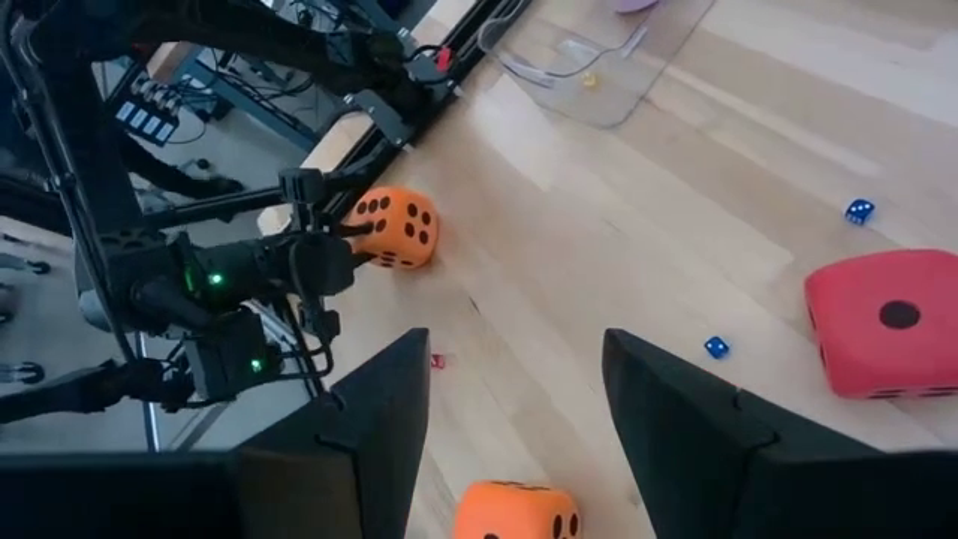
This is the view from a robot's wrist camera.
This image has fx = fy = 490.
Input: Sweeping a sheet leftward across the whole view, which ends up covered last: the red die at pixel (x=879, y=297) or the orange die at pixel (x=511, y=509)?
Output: the orange die
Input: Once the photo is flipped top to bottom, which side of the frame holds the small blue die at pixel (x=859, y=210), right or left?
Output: right
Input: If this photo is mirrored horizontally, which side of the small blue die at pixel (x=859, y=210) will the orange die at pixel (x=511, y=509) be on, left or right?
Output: right
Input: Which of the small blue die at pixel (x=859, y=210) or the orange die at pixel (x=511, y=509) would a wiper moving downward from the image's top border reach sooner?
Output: the small blue die
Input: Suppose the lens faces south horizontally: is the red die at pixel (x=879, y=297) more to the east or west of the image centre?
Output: west
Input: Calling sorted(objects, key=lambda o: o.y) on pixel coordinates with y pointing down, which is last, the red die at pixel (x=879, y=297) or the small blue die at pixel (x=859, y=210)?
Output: the red die
